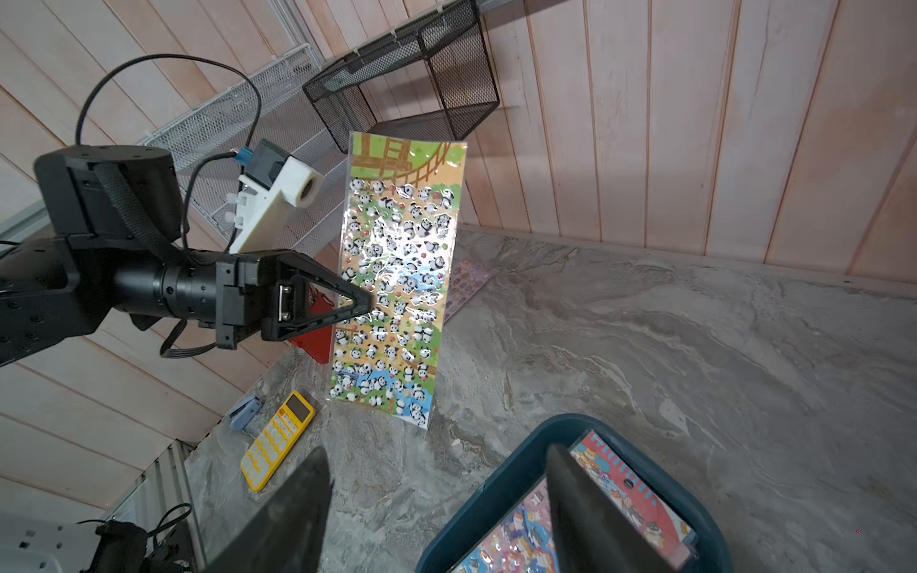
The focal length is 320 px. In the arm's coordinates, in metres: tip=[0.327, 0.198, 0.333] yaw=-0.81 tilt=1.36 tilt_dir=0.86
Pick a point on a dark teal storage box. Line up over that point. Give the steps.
Dark teal storage box: pixel (496, 492)
Spot straight below the gripper: below the picture
Offset right in the picture ≈ -0.056 m
Offset up in the picture ≈ 0.085 m
Picture right, in the arm's axes = (cos(yaw), sin(yaw)) = (cos(-0.81), sin(-0.81)) = (0.689, -0.724)
Picture up, in the arm's axes = (-sin(yaw), cos(yaw)) = (0.724, 0.689)
Move = offset right × picture right + offset up × picture up = -0.056 × (0.689, -0.724) + 0.085 × (0.724, 0.689) = (0.023, 0.099) m
New position = tip + move = (0.327, 0.198) + (0.023, 0.099) = (0.350, 0.297) m
Distance to move = √(0.023² + 0.099²) = 0.102 m
Already lined up (within 0.02 m)? 0.102 ≥ 0.02, so no
